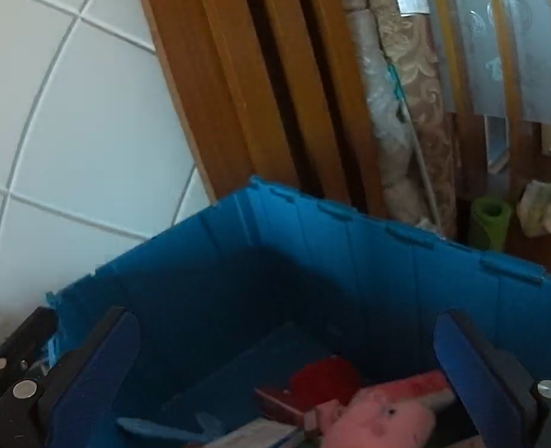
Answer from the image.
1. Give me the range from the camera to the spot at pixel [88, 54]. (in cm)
66.9cm.
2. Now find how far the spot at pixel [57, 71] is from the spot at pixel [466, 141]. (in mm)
1320mm.
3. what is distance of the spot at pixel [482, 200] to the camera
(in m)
1.181m.
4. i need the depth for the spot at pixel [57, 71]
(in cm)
64.2cm.
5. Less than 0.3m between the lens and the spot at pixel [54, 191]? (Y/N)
N.
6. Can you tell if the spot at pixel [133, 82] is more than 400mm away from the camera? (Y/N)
Y.
